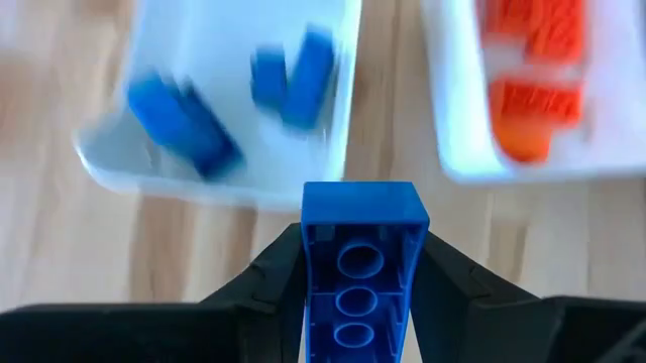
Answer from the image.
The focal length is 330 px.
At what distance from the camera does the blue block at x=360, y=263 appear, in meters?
Estimated at 0.091 m.

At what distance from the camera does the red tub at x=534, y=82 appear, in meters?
Estimated at 0.263 m.

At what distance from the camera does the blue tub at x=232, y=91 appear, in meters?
Estimated at 0.250 m.

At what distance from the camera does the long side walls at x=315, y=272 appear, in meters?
Estimated at 0.090 m.

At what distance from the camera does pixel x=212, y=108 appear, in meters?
Estimated at 0.248 m.

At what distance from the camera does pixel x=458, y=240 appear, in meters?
Estimated at 0.253 m.

